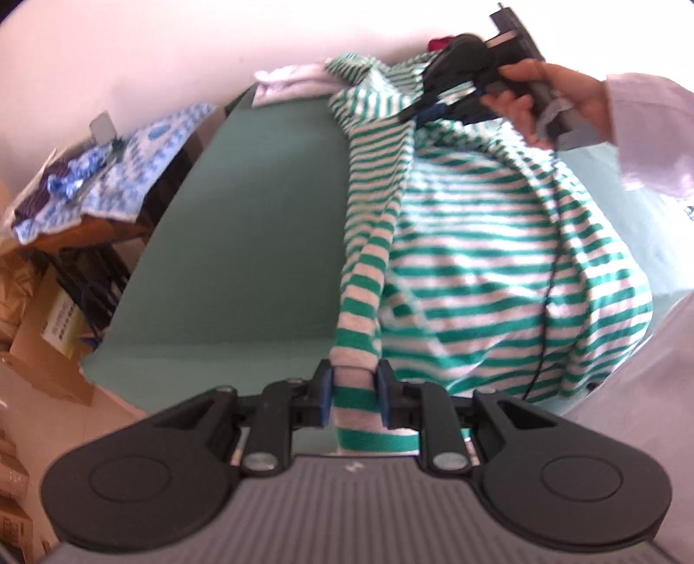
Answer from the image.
Query: Give the depth of the surface at [92, 283] relative to the camera.
[1] 8.0cm
[2] 82.0cm
[3] 17.4cm
[4] 37.8cm
Result: 2
Query: Is the distance from the camera to the surface at [537, 116] smaller than the distance from the camera to the surface at [414, 179]?
[1] No
[2] Yes
Result: 2
Query: Report the depth value at the surface at [244, 172].
[1] 89.6cm
[2] 40.8cm
Result: 2
Query: Where along the depth axis is the surface at [293, 217], counting from the camera?
[1] 33.5cm
[2] 64.8cm
Result: 1
